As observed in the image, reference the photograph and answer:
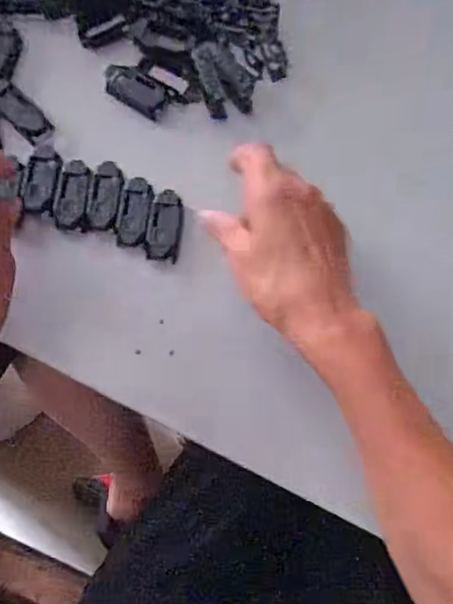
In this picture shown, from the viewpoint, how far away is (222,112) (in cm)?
44.4

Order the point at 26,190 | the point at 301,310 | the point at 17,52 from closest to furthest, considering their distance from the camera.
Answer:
the point at 301,310 < the point at 26,190 < the point at 17,52

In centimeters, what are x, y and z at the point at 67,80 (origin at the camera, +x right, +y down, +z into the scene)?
(-11.6, -15.7, 44.5)

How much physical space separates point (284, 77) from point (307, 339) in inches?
9.26

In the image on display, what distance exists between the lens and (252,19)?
0.47 m

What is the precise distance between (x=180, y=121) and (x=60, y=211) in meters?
0.12

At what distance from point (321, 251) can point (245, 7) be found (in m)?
0.25

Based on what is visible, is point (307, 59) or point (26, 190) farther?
point (307, 59)

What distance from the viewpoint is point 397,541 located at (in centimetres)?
30.1

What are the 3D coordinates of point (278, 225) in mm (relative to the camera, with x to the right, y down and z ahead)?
(30, -39, 315)

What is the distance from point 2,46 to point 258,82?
19.0cm

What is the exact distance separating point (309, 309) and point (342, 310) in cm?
2.0

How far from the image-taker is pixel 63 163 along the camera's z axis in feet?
1.37

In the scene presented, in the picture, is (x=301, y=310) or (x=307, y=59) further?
(x=307, y=59)

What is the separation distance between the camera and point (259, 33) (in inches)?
18.25

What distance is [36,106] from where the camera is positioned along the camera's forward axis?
436 mm

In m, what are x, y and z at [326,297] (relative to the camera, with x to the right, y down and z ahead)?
(0.057, 0.000, 0.307)

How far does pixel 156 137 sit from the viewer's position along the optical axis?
17.09 inches

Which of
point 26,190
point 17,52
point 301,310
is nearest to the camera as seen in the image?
point 301,310

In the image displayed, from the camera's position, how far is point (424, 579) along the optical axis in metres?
0.29

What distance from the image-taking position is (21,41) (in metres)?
0.45

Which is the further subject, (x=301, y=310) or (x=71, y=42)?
(x=71, y=42)

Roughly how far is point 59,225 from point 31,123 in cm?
8.3
